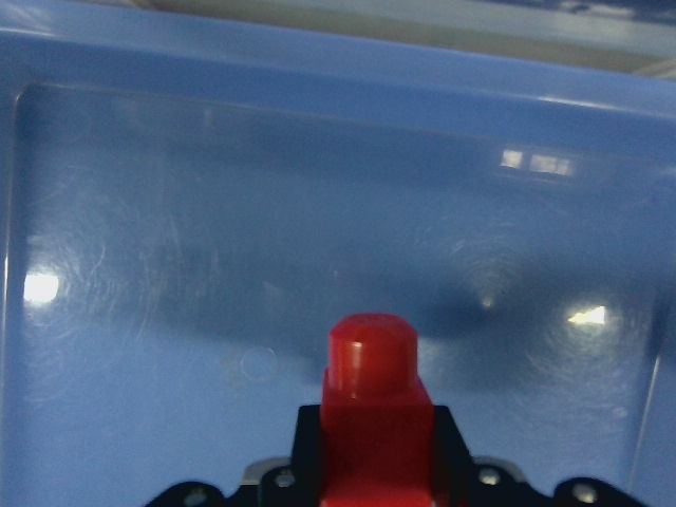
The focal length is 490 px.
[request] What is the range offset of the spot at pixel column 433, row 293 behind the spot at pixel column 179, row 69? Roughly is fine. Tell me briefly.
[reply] The spot at pixel column 433, row 293 is 29mm farther back.
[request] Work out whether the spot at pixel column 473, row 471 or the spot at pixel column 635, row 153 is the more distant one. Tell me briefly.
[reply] The farther one is the spot at pixel column 635, row 153.
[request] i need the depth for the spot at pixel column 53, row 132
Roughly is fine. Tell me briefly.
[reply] I'd estimate 201mm.
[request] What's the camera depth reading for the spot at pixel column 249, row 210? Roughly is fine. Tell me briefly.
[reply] The spot at pixel column 249, row 210 sits about 205mm away.
